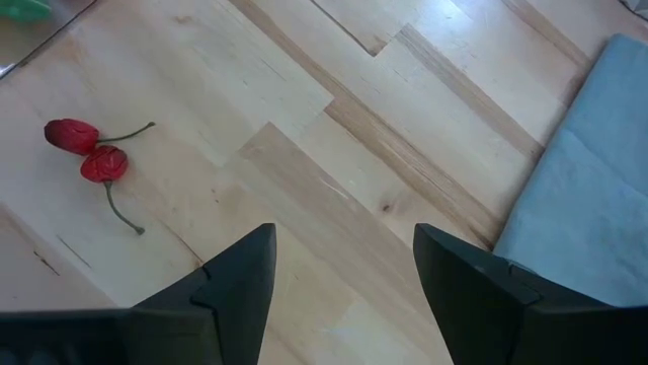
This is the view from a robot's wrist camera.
Operator: From the camera's point of view, is the spot at pixel x=632, y=142 or the spot at pixel x=82, y=42 farther away?
Robot: spot at pixel x=632, y=142
Operator: From the camera's point of view, is the spot at pixel x=500, y=25 or the spot at pixel x=113, y=226 farther away?
Robot: spot at pixel x=500, y=25
Operator: From the camera's point of view, is the spot at pixel x=620, y=79 or the spot at pixel x=473, y=334 farther away?
Robot: spot at pixel x=620, y=79
Operator: From where this photo was taken, how far away is the spot at pixel x=328, y=92 (inches)? Leave out the unit.
Robot: 8.7
Operator: Judging from the image, how far is the spot at pixel x=500, y=25 from the spot at pixel x=113, y=226 (inches)? Leave out the unit.
Robot: 12.2
Operator: Tell me the distance between the spot at pixel x=620, y=79 and the spot at pixel x=328, y=92. (Unit: inches) Leave out the unit.
Robot: 9.5
